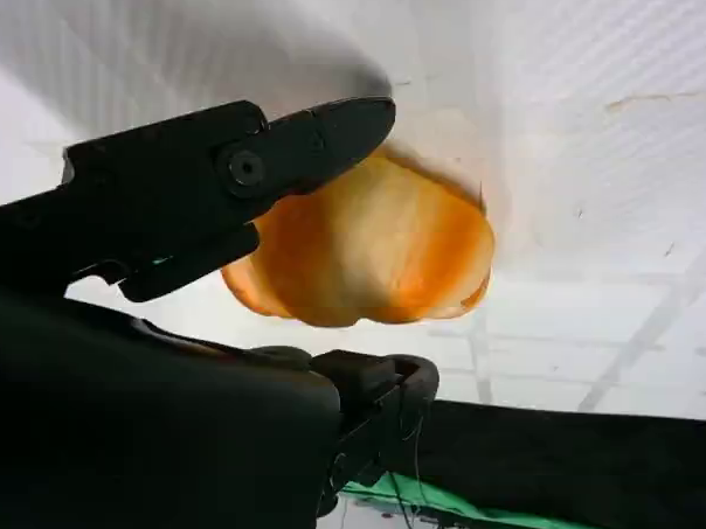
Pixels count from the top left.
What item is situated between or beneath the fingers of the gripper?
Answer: A golden-brown bread roll
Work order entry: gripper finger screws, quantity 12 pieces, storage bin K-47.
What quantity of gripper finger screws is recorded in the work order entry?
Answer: 12 pieces
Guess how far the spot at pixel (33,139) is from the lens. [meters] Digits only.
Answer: 0.168
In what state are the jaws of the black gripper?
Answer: The jaws of the gripper are open.
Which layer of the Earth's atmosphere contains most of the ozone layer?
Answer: The stratosphere
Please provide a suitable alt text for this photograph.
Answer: A black robotic gripper is positioned over a glossy, golden-brown bread roll on a white surface.
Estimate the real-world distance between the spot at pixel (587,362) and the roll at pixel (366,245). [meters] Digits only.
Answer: 0.234
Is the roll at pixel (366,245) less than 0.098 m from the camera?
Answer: No.
